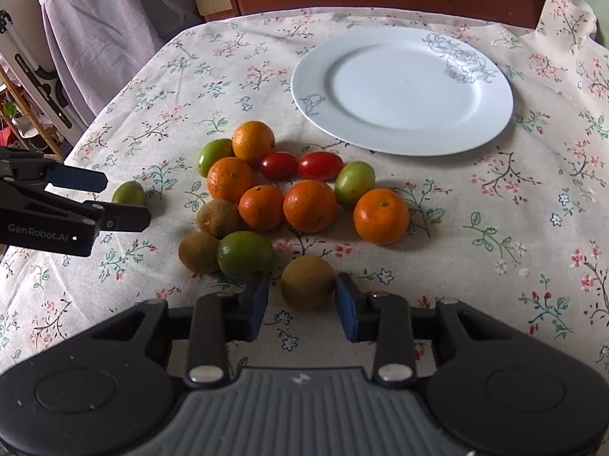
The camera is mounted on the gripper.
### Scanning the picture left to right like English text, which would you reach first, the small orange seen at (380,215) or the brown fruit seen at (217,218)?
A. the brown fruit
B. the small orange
A. the brown fruit

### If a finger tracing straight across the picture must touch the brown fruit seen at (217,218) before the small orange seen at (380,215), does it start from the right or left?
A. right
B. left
B. left

